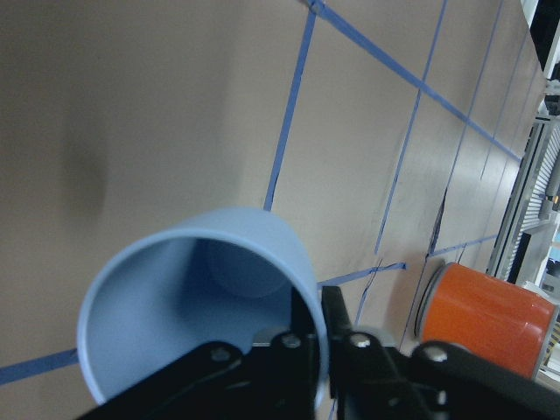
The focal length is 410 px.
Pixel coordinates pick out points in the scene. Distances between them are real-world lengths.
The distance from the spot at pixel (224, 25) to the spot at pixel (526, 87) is 94.1 cm.
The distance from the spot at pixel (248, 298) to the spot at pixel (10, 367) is 12.4 cm.
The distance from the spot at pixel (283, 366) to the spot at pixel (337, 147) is 30.0 cm.
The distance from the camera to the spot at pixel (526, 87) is 95.0 cm.
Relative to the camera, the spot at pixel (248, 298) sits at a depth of 23.8 cm.
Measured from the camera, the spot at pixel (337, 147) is 38.0 cm away.
